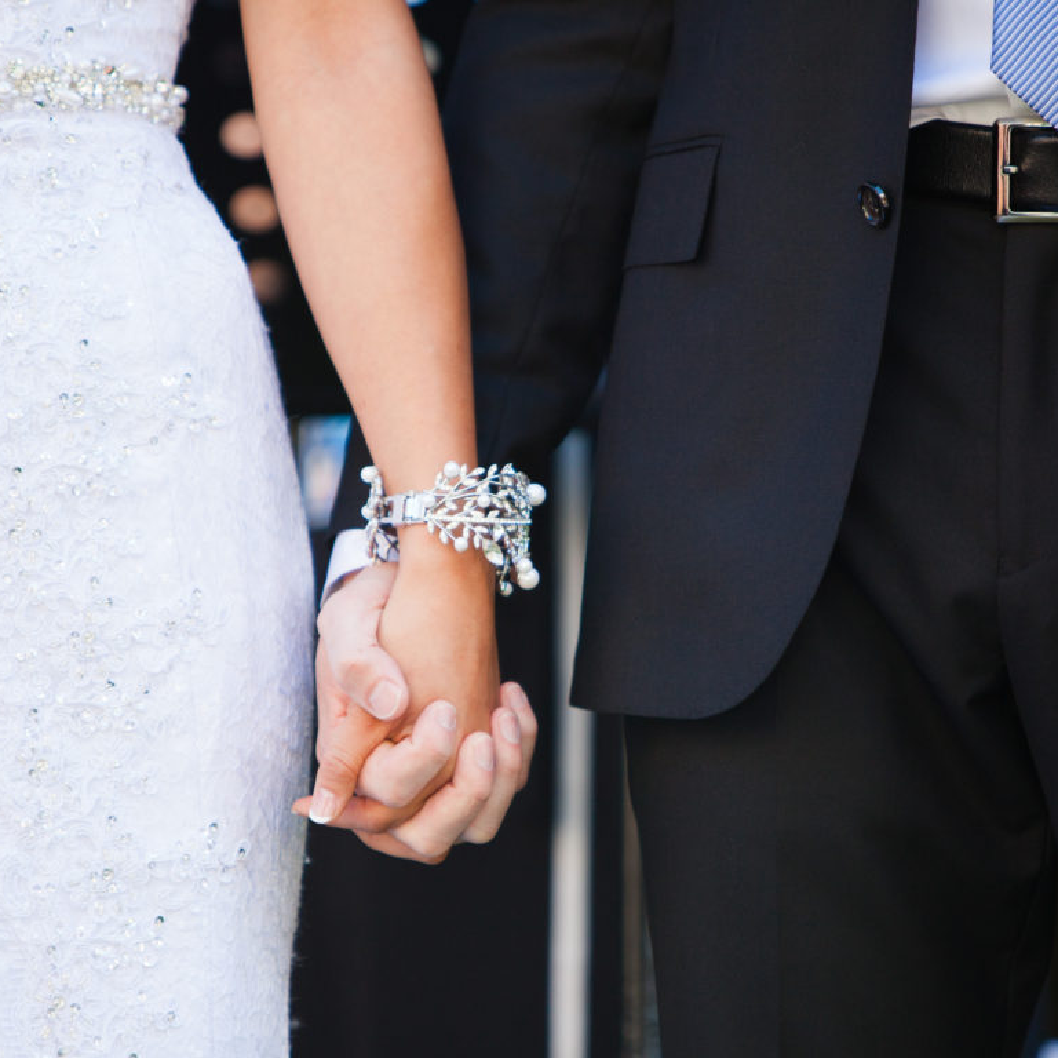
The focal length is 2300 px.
Q: distance camera the surface at (x=131, y=351)
I need it in m. Format: JSON
A: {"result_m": 0.987}
Q: Find the depth of the black leather belt at (x=1042, y=171). I need it in m. Format: JSON
A: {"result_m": 0.963}
Q: Is the suit jacket pocket flap out past 1.9 metres from the camera? Format: JSON
A: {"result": false}
Q: Does the gap between the lens and the silver belt buckle exceed 1.3 metres? Format: JSON
A: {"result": false}
Q: what is distance of the pearl and crystal bracelet to the camera
I need it in m. Format: JSON
A: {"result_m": 1.030}
Q: Camera distance of the surface at (x=1018, y=225) (m)? Format: JSON
A: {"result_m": 0.975}
Q: camera to the surface at (x=944, y=62) distance pls
I need it in m. Format: JSON
A: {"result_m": 1.003}
Q: Less than 2 metres from the camera: is that where the surface at (x=655, y=504) is? Format: JSON
A: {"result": true}
